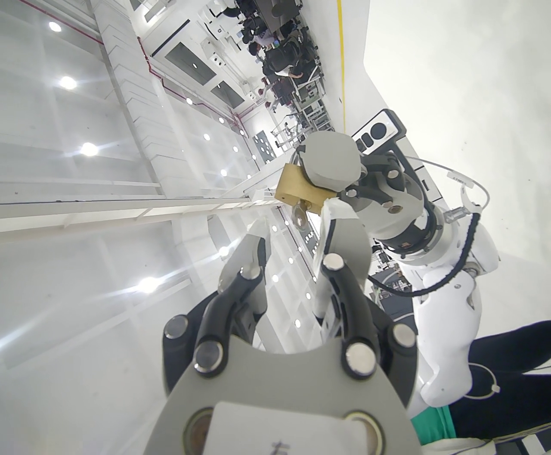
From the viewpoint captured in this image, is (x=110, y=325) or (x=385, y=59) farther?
(x=110, y=325)

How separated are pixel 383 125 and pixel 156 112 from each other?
4.84 m

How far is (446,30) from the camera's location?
0.933 feet

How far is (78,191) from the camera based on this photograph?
240.1 centimetres

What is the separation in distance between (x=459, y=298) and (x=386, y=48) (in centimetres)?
52.8

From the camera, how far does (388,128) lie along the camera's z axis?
232 millimetres

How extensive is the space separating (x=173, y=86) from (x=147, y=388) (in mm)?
6058

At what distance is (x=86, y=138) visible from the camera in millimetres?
2752

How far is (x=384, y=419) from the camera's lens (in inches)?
1.79

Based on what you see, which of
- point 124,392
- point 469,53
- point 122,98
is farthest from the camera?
point 122,98

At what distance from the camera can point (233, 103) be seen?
22.962 feet

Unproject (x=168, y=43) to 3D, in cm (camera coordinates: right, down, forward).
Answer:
(-267.3, -388.4, 447.0)

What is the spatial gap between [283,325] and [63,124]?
18.245ft

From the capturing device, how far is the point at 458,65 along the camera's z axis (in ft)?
0.99

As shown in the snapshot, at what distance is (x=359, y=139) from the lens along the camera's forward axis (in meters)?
0.25

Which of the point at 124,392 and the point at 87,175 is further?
the point at 87,175

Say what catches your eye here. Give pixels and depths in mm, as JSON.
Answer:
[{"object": "small silver key", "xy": [300, 214], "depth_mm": 152}]

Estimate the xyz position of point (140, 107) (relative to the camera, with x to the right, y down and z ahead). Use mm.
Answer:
(-2578, -1899, 3550)
